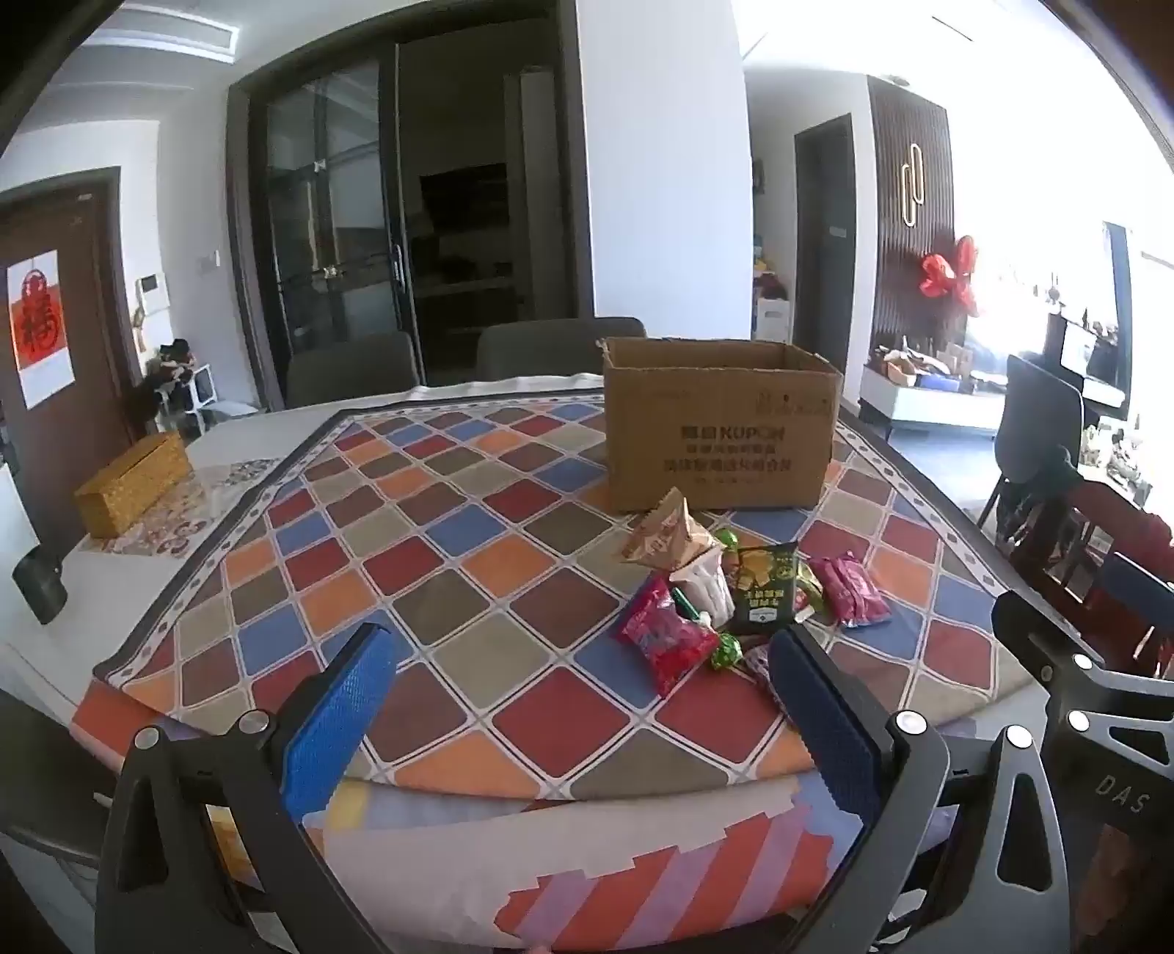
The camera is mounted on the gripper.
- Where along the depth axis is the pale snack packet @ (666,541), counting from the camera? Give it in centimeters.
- 31.0 cm
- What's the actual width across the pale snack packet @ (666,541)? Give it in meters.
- 0.053 m
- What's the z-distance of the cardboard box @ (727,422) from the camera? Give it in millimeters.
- 396 mm
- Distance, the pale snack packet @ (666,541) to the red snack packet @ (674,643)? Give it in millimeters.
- 72 mm
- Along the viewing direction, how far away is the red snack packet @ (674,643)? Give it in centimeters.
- 27.6 cm
